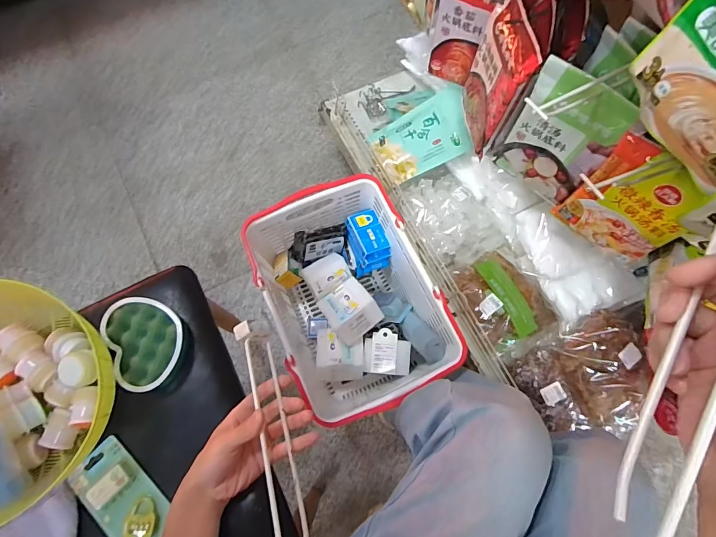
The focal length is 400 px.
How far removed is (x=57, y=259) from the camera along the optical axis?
997 millimetres

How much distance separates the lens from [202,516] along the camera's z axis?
43.5 cm

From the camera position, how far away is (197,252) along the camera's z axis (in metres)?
1.032

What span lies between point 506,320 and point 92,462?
0.676 metres

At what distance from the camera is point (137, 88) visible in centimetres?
118.6

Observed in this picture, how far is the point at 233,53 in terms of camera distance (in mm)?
1245

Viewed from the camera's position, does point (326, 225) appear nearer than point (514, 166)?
No

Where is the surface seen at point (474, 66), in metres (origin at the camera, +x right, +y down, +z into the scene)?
(0.204, -0.354, 0.703)

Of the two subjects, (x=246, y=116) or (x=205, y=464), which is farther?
(x=246, y=116)

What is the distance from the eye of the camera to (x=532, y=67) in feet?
1.789

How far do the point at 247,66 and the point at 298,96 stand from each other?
200 millimetres

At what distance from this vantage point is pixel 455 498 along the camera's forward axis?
434 mm

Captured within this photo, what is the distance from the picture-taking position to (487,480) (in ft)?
1.430

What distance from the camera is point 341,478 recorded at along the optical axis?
2.808 ft

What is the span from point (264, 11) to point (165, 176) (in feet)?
2.163

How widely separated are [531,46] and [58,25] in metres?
1.412

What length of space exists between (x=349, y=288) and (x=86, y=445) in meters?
0.508

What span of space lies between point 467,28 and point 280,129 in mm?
618

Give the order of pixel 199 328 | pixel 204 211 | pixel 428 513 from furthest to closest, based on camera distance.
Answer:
pixel 204 211 → pixel 199 328 → pixel 428 513

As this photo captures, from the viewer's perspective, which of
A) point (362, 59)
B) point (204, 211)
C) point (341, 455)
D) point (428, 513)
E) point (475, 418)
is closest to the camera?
point (428, 513)

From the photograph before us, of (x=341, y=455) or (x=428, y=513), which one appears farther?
(x=341, y=455)

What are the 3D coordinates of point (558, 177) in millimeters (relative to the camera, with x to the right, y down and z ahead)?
(330, -150, 661)

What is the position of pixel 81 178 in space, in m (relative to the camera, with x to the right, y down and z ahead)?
(-0.737, -0.240, 1.073)
